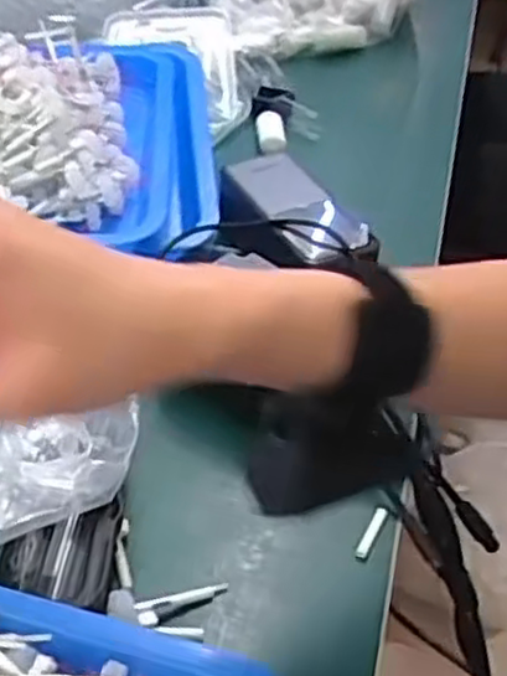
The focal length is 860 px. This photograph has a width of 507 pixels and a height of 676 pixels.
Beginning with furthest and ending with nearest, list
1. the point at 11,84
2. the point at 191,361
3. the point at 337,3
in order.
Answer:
the point at 337,3 → the point at 11,84 → the point at 191,361

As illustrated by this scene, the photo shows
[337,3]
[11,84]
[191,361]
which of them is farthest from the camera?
[337,3]

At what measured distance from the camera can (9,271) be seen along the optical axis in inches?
9.74

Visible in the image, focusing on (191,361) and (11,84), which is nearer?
(191,361)

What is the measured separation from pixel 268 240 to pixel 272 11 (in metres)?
0.395

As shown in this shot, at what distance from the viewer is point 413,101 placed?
3.178 feet

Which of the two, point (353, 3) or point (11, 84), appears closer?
point (11, 84)

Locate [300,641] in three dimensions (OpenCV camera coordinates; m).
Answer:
(0.022, 0.144, 0.403)

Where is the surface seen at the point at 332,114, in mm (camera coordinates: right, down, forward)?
(80, -231, 938)

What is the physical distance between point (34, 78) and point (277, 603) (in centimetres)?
38.3

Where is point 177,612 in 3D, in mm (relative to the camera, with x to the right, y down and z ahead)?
(-35, 128, 392)

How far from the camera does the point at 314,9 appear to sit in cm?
87.8

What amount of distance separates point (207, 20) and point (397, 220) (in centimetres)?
36.4

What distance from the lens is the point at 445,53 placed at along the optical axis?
96.1cm

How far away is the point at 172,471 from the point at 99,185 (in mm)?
226

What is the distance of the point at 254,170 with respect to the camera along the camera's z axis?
23.94 inches

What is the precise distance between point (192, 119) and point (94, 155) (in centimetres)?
12.7

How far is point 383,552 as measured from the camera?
1.402 ft

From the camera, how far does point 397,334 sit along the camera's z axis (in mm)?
314

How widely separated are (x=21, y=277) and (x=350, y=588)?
249 mm

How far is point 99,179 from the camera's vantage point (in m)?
0.575

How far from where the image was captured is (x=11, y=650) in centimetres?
33.7
